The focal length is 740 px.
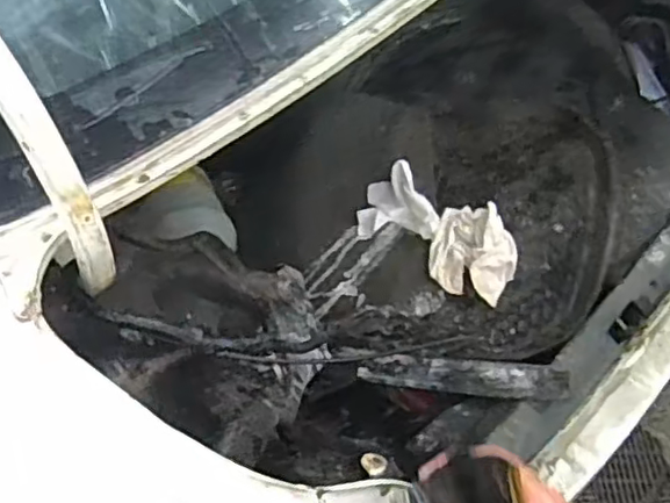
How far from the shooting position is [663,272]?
950 mm

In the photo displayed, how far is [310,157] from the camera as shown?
1.15 meters

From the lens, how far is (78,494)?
0.47 metres

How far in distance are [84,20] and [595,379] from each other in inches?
26.41

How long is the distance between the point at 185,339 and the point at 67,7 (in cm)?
26.2

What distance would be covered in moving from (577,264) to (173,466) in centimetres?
73.2

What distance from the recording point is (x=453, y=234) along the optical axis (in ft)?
3.52

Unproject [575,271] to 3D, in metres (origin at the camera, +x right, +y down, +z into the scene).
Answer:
(0.328, 0.030, 1.025)

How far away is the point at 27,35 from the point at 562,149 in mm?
789

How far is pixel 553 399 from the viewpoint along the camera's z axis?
0.84 meters

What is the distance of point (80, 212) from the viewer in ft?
1.51

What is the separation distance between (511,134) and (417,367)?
0.41 m

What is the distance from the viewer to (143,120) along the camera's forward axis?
0.55 meters

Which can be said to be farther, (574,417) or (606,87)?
(606,87)

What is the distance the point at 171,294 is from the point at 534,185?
0.55m

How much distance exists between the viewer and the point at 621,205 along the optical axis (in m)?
1.03

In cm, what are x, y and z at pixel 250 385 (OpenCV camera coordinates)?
(-9.6, 15.1, 81.5)

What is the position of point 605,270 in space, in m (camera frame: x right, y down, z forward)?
(0.366, 0.028, 1.017)

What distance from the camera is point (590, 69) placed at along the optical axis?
1072 millimetres
